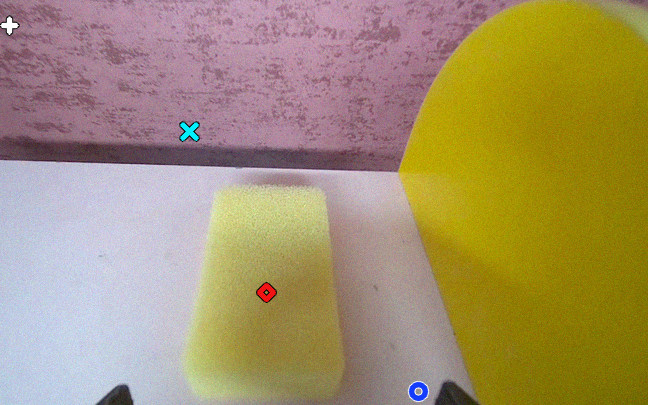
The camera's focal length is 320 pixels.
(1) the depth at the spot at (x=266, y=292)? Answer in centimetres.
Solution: 15.0
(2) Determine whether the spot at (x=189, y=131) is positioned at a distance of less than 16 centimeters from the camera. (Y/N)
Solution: N
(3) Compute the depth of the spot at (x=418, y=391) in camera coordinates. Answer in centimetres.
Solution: 15.6
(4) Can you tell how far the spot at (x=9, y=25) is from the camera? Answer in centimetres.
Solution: 30.3
